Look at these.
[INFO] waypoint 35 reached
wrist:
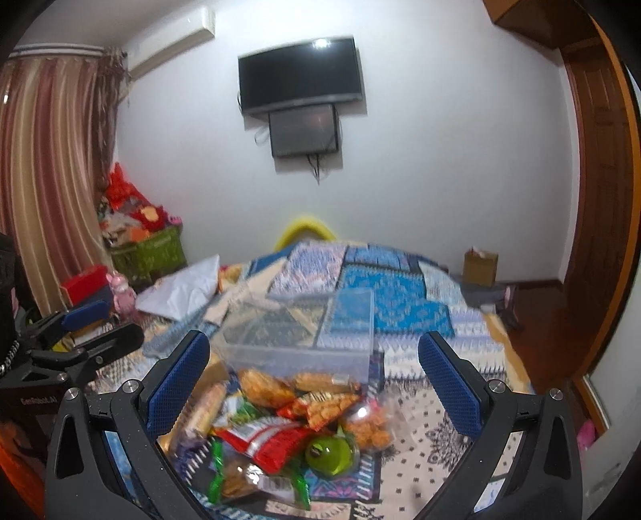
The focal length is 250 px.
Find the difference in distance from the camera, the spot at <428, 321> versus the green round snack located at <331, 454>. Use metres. 0.252 metres.
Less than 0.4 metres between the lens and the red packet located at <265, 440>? Yep.
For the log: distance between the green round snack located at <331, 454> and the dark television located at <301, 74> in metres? 1.580 metres.
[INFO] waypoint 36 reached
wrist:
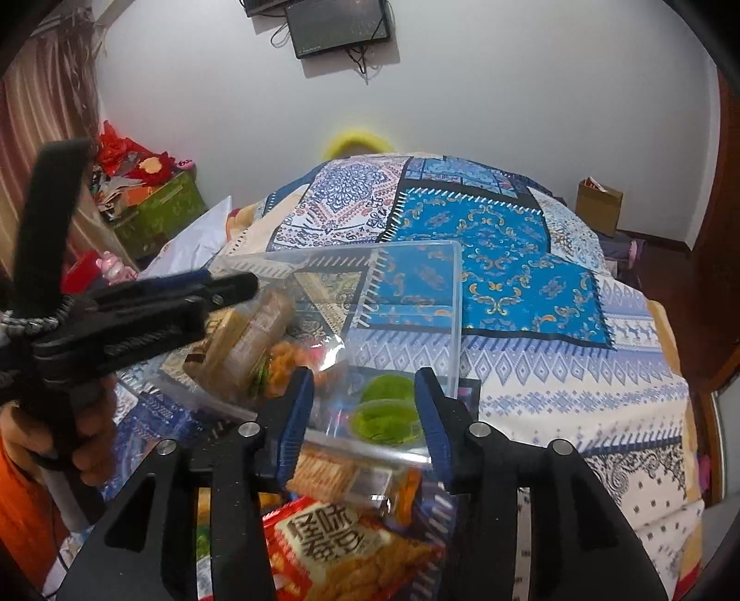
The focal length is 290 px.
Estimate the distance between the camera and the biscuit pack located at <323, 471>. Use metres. 0.151 metres.
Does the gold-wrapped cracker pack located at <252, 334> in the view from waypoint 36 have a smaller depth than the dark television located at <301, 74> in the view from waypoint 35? Yep.
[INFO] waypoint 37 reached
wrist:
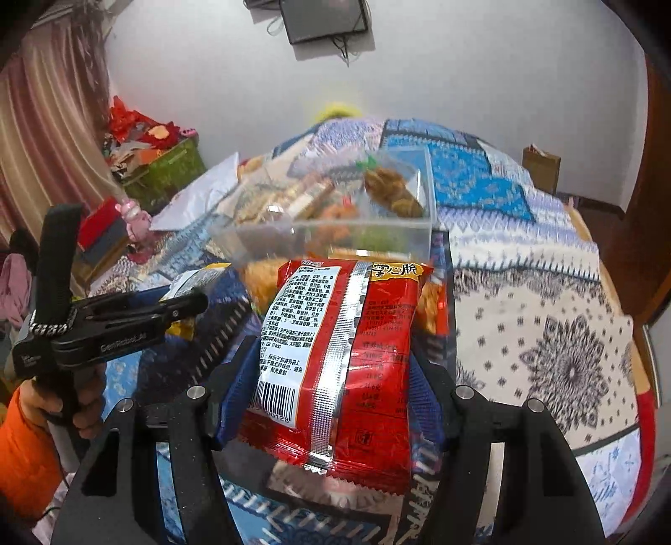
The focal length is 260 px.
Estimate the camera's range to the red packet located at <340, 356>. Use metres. 0.098 metres.
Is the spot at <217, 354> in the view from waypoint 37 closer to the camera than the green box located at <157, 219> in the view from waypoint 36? Yep.
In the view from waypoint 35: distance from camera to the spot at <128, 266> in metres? 1.369 metres.
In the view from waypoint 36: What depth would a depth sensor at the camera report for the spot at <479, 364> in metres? 0.219 metres.
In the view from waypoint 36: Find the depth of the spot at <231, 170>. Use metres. 1.333 metres.
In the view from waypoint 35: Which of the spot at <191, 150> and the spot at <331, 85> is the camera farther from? The spot at <191, 150>.
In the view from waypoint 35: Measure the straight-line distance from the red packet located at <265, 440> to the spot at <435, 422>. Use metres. 0.204 metres.
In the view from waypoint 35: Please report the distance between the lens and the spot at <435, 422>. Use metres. 0.233 metres.
